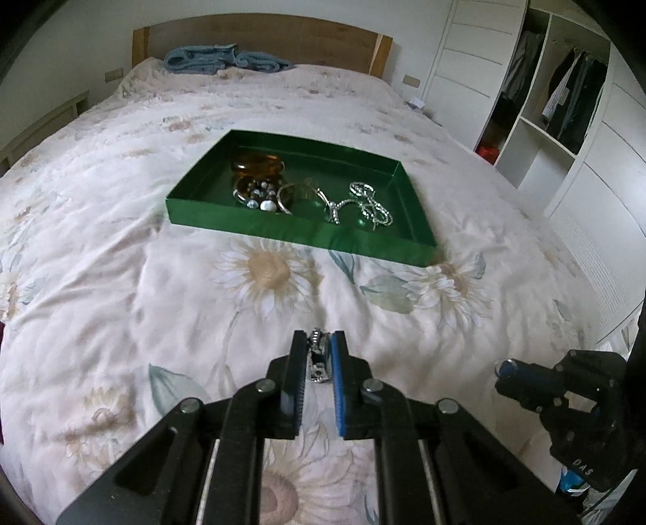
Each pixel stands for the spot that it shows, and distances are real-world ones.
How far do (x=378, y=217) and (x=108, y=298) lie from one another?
31.9 centimetres

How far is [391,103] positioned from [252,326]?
1.321 m

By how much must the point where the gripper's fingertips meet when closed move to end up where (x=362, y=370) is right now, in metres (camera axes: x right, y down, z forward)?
(0.017, 0.003, -0.041)

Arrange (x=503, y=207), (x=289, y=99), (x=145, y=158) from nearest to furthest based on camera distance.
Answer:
(x=145, y=158) → (x=503, y=207) → (x=289, y=99)

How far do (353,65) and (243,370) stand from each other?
194.3 cm

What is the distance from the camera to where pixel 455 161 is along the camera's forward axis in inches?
22.68

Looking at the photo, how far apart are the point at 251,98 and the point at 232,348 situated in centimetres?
80.0

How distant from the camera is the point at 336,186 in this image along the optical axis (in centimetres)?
33.8

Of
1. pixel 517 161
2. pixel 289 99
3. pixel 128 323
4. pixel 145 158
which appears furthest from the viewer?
pixel 517 161

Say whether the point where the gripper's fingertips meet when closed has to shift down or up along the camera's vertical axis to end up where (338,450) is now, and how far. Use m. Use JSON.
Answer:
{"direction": "down", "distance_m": 0.084}

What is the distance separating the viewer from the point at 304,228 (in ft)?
0.779

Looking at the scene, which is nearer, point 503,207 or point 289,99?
point 503,207

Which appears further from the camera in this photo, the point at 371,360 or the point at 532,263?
the point at 532,263

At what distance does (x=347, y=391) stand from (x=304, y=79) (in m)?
1.413

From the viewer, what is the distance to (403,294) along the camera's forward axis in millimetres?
236

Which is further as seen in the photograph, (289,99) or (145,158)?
(289,99)

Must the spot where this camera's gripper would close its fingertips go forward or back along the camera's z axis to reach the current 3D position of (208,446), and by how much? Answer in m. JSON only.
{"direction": "back", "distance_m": 0.069}

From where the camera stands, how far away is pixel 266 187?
29.0cm

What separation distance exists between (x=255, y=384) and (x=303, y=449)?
0.309ft

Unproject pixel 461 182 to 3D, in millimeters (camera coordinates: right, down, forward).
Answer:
(319, -202, 471)

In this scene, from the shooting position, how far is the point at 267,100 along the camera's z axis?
64.4 centimetres

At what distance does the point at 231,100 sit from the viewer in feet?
2.024

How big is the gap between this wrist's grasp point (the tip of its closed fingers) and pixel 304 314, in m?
0.073

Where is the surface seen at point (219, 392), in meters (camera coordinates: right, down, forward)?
(-0.070, 0.084, 0.149)

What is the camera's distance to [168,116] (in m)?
0.478

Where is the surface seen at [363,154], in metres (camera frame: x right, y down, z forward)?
(0.072, -0.197, 0.380)

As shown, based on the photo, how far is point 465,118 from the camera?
1.324 m
